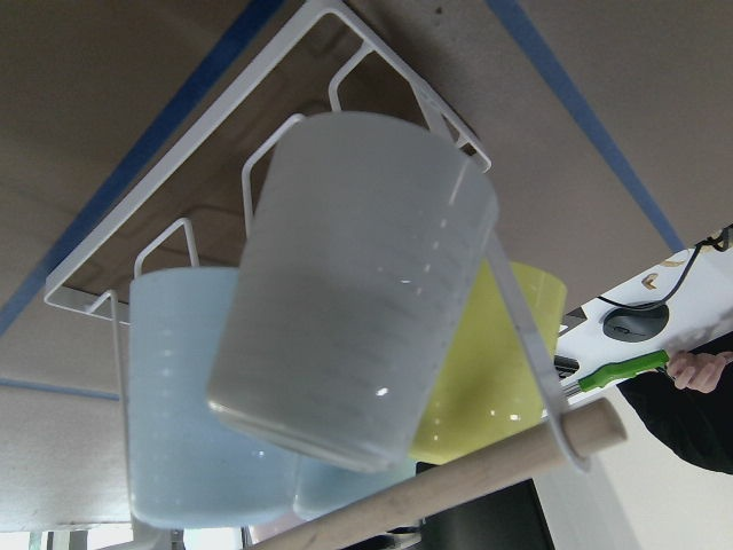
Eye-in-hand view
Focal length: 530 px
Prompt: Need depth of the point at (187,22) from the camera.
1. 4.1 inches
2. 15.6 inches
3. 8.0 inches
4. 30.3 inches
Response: 3

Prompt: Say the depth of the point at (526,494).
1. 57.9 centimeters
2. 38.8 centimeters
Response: 1

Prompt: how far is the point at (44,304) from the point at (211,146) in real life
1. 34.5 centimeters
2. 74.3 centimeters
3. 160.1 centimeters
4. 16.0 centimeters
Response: 4

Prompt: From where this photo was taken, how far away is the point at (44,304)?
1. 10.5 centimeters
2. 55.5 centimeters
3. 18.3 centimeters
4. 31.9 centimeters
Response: 4

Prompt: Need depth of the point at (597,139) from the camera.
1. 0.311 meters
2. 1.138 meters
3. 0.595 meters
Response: 1

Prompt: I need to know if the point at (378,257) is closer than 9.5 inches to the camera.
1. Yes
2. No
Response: 1

